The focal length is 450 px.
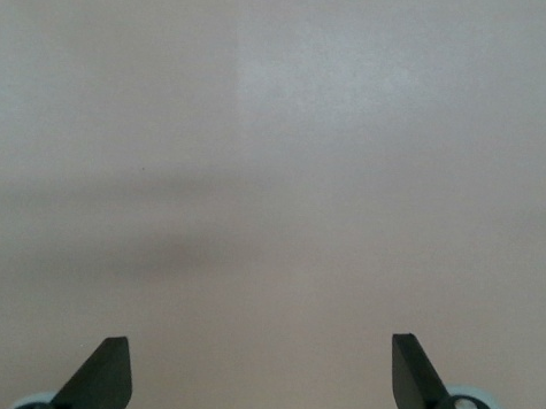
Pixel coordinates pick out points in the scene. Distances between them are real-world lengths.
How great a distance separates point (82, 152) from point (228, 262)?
239mm

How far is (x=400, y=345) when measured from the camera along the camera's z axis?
0.153m

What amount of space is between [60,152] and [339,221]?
0.377 meters

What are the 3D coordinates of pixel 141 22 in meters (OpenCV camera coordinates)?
(-0.165, -0.230, 0.555)

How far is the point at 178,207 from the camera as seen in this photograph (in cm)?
59.7

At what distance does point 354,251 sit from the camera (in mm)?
614

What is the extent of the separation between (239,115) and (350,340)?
0.350m

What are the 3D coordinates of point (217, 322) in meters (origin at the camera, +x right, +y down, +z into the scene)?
(-0.075, 0.161, 0.626)

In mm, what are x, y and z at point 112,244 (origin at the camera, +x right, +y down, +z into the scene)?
(-214, 52, 604)

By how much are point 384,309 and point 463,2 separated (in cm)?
43.1

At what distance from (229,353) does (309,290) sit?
14.3 cm

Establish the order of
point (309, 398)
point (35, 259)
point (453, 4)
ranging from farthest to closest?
point (309, 398)
point (35, 259)
point (453, 4)

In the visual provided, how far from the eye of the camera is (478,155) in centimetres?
59.5

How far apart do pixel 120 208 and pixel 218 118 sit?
0.176 m

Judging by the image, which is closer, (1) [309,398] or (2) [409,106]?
(2) [409,106]

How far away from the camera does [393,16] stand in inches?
22.05

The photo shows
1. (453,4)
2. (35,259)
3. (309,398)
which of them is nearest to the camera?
(453,4)

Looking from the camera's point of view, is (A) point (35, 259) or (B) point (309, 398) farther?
(B) point (309, 398)

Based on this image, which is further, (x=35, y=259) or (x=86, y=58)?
(x=35, y=259)

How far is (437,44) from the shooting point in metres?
0.567

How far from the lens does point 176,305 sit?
0.620 m

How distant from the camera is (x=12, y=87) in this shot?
0.565 metres

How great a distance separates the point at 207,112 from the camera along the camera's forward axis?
57.6cm
